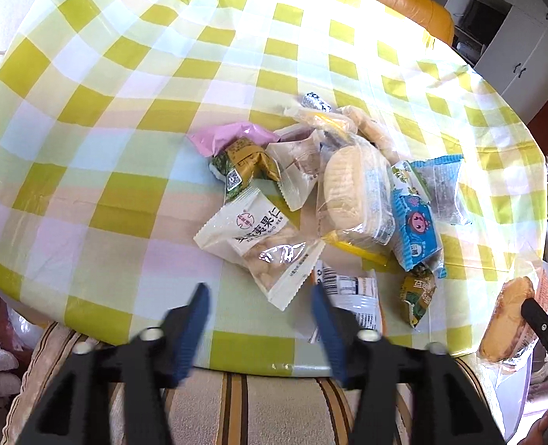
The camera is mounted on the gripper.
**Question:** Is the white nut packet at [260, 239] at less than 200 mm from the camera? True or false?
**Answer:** True.

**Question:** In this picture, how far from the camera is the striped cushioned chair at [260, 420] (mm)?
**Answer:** 102 mm.

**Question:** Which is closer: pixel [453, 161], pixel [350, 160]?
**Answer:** Pixel [350, 160].

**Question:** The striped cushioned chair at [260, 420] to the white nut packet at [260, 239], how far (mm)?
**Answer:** 116 mm.

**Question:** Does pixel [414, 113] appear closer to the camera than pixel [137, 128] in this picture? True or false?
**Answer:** False.

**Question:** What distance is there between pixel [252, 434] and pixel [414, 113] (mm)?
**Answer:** 491 mm.

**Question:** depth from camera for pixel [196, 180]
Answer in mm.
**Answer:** 191 mm.

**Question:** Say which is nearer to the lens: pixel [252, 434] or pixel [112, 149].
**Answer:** Pixel [252, 434].

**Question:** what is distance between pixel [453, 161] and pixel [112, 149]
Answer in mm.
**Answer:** 337 mm.

